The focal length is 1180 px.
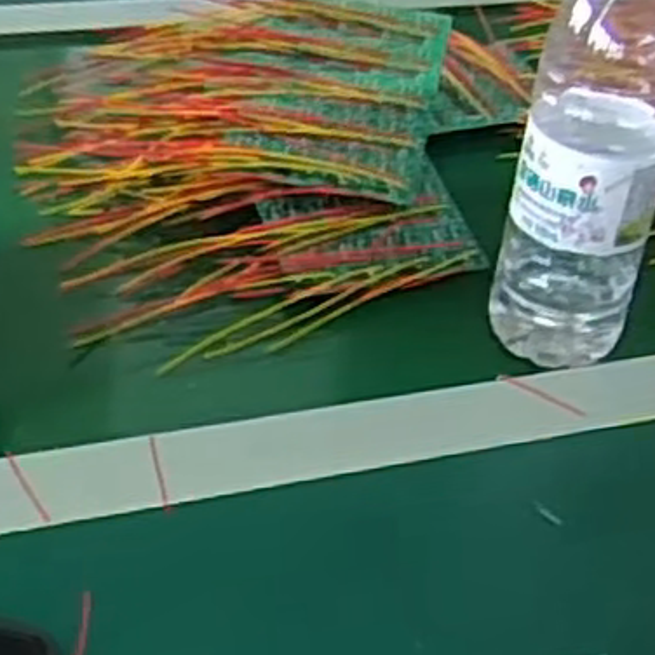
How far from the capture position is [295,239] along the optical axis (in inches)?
23.32

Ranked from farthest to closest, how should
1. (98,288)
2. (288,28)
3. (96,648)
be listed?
(288,28) → (98,288) → (96,648)

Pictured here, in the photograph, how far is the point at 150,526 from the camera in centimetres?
44.8

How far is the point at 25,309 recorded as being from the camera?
1.830 ft

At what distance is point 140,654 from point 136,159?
314mm

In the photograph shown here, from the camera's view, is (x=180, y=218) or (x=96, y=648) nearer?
(x=96, y=648)

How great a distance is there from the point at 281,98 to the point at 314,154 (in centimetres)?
4.8

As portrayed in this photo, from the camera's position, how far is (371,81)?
0.662 meters

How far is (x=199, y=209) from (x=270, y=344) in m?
0.102

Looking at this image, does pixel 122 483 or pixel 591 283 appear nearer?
pixel 122 483

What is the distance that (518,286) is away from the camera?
56.8 cm

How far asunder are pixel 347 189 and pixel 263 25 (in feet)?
0.499

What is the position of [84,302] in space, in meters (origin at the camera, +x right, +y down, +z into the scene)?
(-0.116, -0.012, 0.565)

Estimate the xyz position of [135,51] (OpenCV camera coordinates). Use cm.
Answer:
(-11.6, -16.6, 71.6)

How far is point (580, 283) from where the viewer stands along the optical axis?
22.57 inches

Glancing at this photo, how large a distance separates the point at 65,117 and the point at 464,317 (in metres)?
0.268

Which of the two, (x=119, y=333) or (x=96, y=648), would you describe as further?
(x=119, y=333)

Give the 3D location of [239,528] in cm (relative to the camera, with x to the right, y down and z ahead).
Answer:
(-3.3, 7.6, 44.9)

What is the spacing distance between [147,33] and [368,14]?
0.136 meters

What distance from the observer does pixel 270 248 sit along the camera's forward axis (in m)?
0.588

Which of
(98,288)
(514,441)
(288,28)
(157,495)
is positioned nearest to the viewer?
(157,495)

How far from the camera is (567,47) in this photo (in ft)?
1.586

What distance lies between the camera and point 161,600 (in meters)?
0.422
